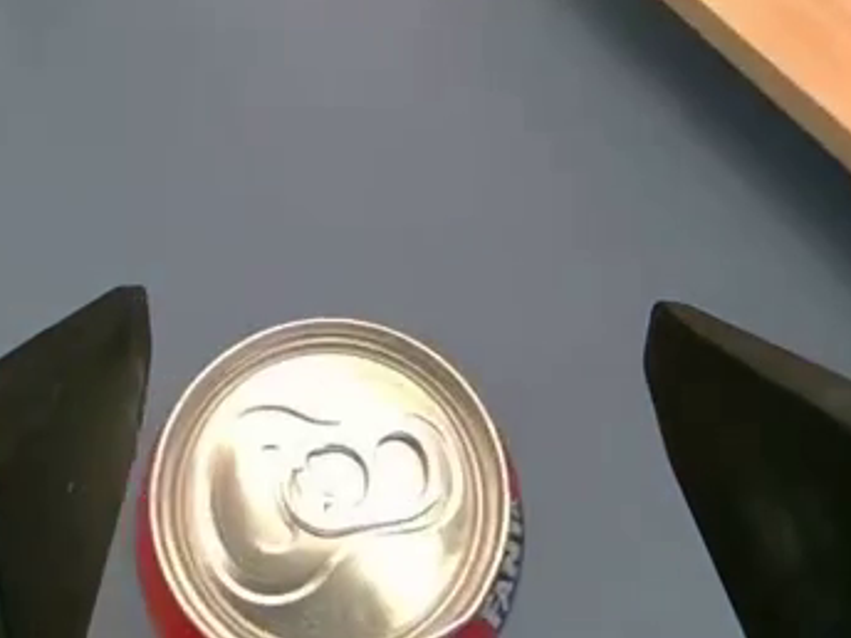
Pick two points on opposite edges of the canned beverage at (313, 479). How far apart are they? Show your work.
Actual size ≈ 5.6 cm
Edges: (147, 479), (515, 479)
Size in pixels = 515 - 147 = 368 px
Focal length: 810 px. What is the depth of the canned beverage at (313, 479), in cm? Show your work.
Depth = focal length * actual size / size in pixels = 810 * 5.6 / 368 = 12.3 cm
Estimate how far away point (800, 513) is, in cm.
7.7
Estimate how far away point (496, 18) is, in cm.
34.7
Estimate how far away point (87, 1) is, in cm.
35.5
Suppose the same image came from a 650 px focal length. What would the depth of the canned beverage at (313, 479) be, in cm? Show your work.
Depth = focal length * actual size / size in pixels = 650 * 5.6 / 368 = 9.9 cm
